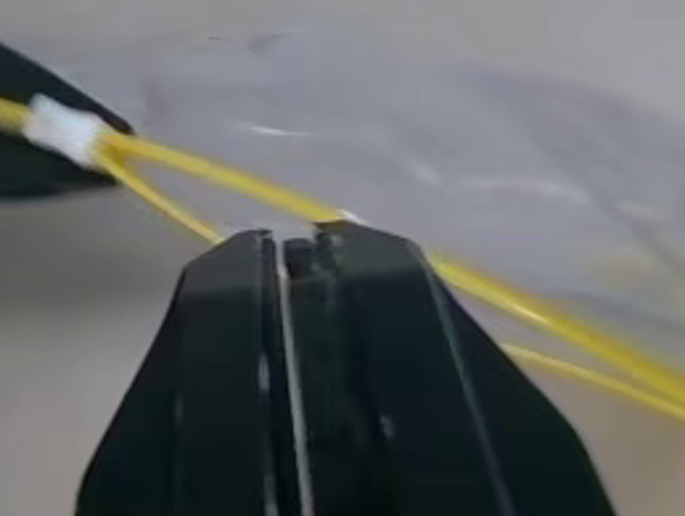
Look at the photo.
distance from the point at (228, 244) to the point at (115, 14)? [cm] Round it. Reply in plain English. approx 22 cm
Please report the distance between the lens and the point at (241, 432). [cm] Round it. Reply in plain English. Close to 7 cm.
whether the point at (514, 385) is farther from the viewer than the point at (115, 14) no
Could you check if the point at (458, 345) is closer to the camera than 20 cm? yes
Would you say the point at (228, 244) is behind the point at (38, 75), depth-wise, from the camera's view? no
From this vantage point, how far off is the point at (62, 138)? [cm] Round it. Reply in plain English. 17 cm, roughly.
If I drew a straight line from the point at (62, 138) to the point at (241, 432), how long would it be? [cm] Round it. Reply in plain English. Straight line: 12 cm.
